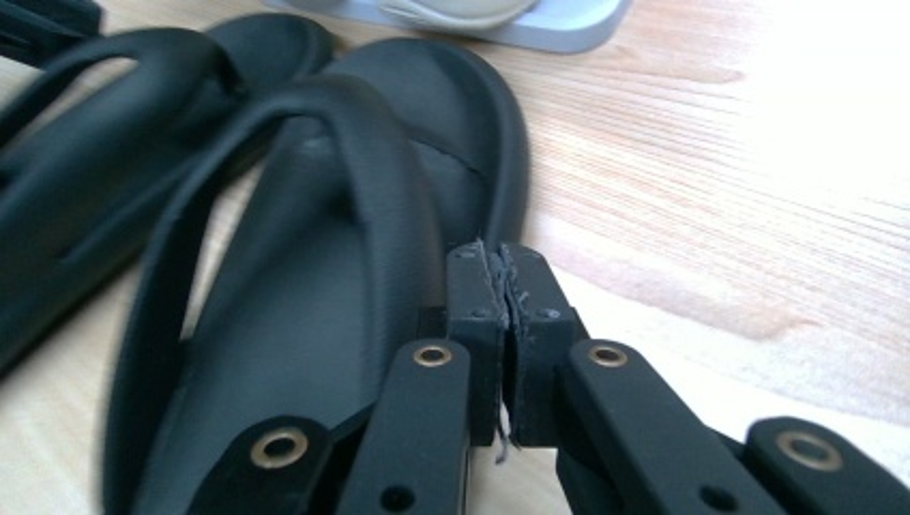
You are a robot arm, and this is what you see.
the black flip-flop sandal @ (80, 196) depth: 179 mm
